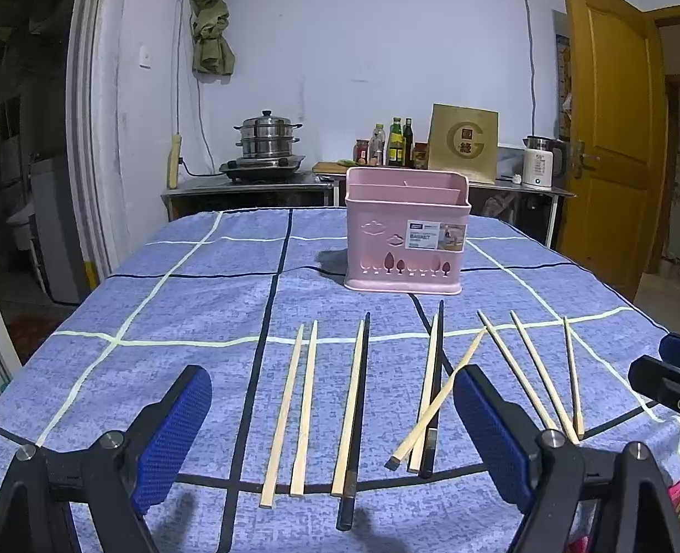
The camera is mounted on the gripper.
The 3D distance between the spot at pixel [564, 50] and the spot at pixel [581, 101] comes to 22.1 in.
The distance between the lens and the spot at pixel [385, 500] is 6.4 in.
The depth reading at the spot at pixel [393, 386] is 10.0 in.
